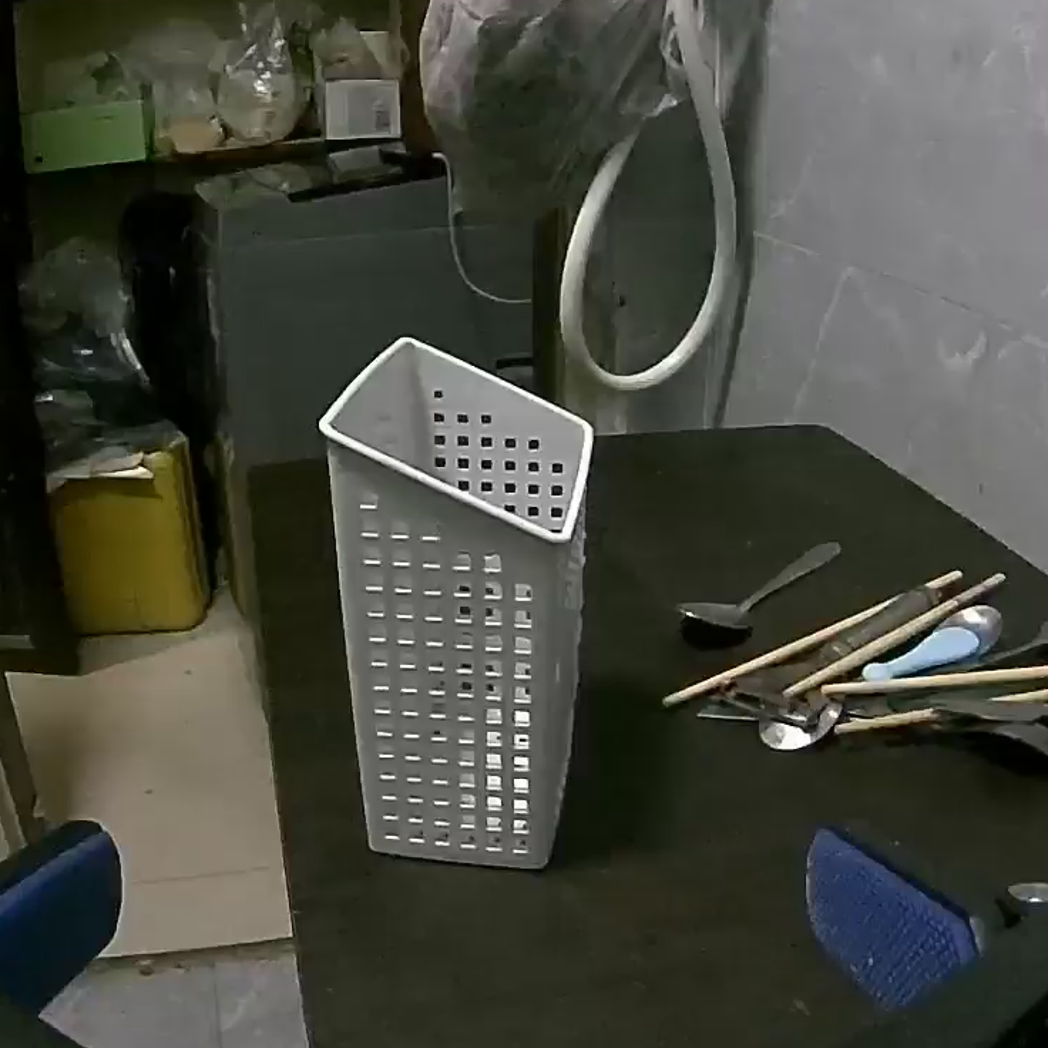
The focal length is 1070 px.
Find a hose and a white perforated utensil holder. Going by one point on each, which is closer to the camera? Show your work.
Hose: pixel (728, 215), depth ≈ 95.1 cm
White perforated utensil holder: pixel (460, 634), depth ≈ 36.5 cm
Depths: 36.5 < 95.1
Answer: white perforated utensil holder
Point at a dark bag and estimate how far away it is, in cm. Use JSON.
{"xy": [546, 50], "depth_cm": 80.2}
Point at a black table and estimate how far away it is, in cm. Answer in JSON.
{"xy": [738, 947], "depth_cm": 37.2}
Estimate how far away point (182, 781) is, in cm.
163.9
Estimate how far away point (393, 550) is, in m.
0.35
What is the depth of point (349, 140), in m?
2.06
